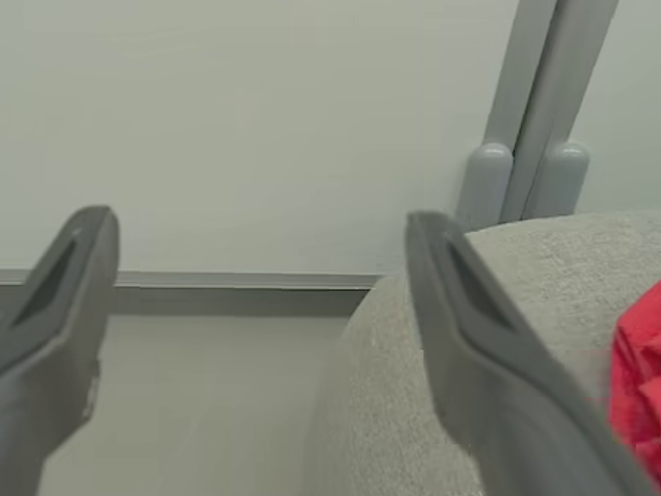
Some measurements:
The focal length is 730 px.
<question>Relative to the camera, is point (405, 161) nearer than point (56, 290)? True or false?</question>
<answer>false</answer>
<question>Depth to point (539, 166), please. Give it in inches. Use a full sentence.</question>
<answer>From where the picture was taken, point (539, 166) is about 26.4 inches away.</answer>
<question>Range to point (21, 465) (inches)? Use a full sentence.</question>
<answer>In camera coordinates, point (21, 465) has a depth of 3.0 inches.</answer>
